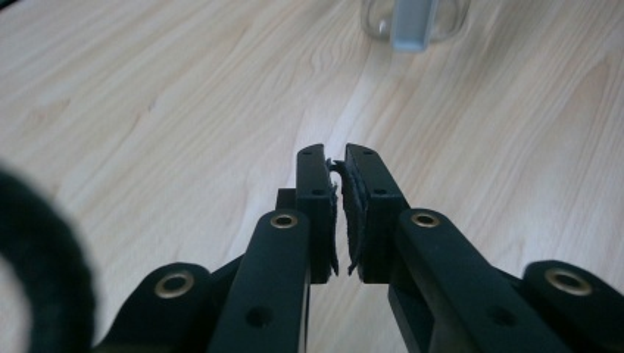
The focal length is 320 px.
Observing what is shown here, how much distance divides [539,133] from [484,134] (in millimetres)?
29

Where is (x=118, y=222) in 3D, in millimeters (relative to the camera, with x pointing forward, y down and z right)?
(174, 25, -106)

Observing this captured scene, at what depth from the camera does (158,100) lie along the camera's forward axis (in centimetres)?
22.3

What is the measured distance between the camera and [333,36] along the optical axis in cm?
24.1

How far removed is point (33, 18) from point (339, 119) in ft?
1.062

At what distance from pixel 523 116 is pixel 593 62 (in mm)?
68

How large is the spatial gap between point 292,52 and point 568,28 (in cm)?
19.1

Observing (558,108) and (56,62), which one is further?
(56,62)

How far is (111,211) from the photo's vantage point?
7.03 inches

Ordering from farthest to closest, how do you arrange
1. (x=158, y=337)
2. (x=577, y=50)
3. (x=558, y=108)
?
1. (x=577, y=50)
2. (x=558, y=108)
3. (x=158, y=337)

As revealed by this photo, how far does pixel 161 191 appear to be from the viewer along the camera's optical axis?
182 mm

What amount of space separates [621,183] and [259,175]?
7.23 inches

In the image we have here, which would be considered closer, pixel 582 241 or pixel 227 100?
pixel 582 241

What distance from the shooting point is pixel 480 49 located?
0.216 meters

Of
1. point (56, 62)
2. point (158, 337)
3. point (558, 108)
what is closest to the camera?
point (158, 337)

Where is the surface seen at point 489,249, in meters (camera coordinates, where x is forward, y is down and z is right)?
(0.146, 0.033, 0.081)

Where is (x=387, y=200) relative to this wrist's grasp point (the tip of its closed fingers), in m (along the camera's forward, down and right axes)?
(-0.036, 0.004, 0.008)

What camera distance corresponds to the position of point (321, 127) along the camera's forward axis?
0.638ft

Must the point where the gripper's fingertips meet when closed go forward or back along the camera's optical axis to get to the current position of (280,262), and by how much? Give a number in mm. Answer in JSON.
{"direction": "back", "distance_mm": 52}

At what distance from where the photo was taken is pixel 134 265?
16.0cm

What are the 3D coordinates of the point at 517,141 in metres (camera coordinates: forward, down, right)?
(0.175, -0.019, 0.113)

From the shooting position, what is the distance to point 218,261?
157 millimetres

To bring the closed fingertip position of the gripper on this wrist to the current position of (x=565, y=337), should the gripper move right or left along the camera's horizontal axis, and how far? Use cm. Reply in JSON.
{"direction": "right", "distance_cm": 2.9}

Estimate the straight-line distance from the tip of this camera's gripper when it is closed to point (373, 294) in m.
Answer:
0.061

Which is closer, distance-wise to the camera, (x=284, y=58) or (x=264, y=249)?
(x=264, y=249)

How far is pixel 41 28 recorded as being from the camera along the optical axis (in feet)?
0.957

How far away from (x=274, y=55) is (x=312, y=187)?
0.588 feet
